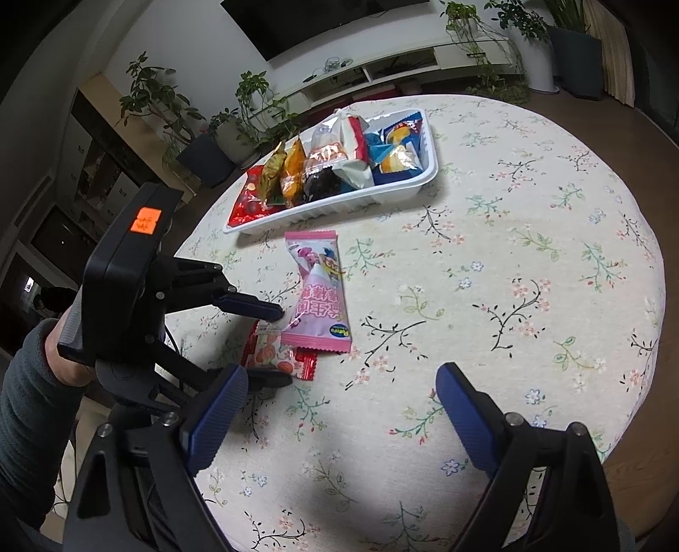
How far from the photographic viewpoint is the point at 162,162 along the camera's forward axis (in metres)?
2.20

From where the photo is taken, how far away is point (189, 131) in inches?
72.49

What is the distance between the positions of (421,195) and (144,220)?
22.7cm

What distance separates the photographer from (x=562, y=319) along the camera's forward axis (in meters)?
0.12

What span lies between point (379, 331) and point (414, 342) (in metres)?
0.03

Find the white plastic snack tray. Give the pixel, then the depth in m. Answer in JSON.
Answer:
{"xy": [365, 200], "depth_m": 0.240}

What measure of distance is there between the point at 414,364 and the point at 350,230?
14.5 centimetres

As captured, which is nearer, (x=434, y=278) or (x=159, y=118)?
(x=434, y=278)

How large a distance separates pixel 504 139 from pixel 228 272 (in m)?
0.38

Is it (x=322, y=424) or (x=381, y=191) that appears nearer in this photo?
(x=322, y=424)

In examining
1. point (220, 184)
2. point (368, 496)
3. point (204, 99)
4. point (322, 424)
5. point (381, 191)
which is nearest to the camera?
point (368, 496)

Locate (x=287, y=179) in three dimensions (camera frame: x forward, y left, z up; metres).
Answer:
(0.289, 0.064, 0.140)

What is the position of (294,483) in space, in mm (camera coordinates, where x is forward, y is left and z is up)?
(139, 31, -125)

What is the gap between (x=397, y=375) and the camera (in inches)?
6.14

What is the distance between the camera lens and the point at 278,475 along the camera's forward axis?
146mm

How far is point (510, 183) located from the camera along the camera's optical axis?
18.8 centimetres

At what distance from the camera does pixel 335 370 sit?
0.580 ft

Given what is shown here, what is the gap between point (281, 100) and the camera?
1.53 metres
